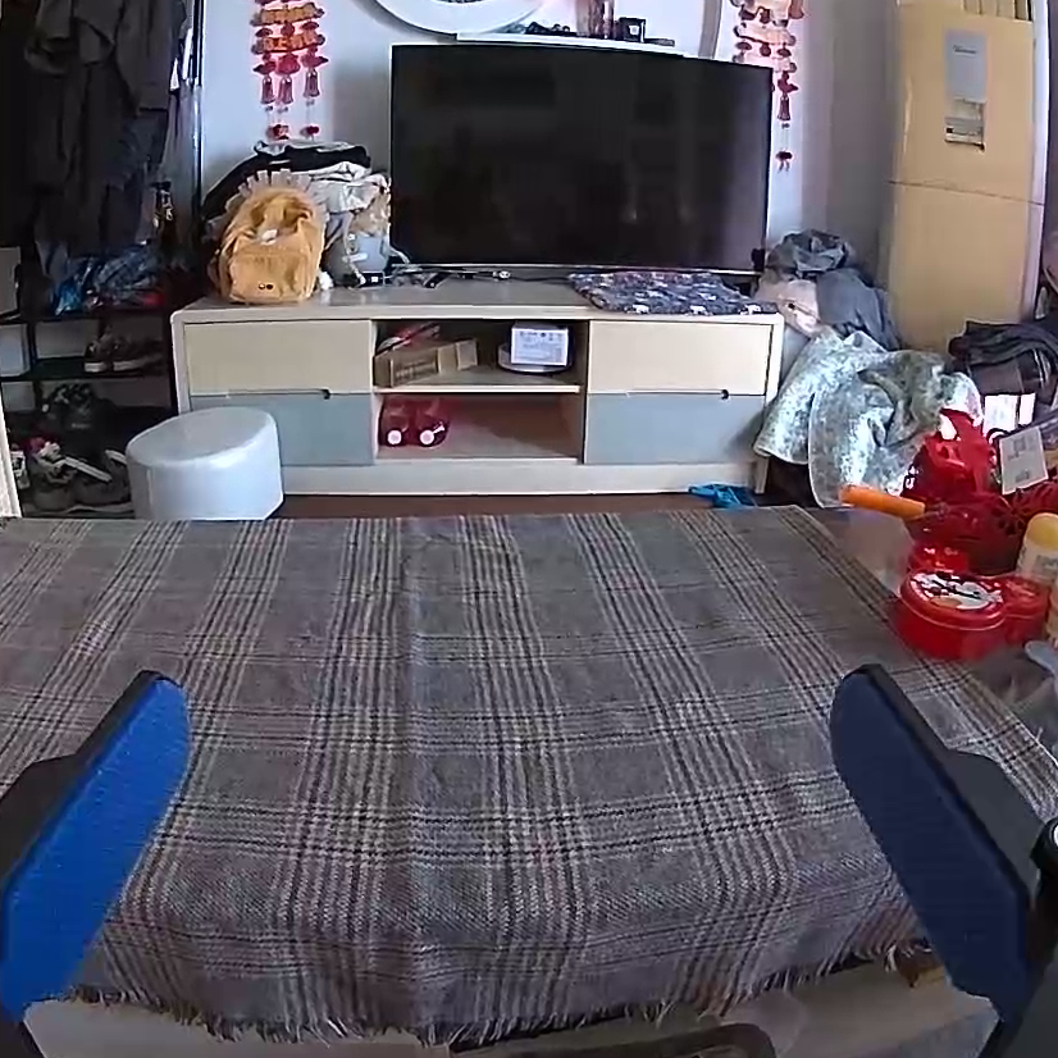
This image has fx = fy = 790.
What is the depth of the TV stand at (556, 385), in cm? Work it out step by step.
Actual span ≈ 145.3 cm
Opposite edges: (176, 388), (777, 384)
Span in the image = √((777 − 176)² + (388 − 384)²) = 601 px
Depth = focal length × actual span / span in the image = 790 × 145.3 / 601 = 191.0 cm
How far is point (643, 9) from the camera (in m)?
2.035
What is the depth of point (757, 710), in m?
0.547
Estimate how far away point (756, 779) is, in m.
0.476
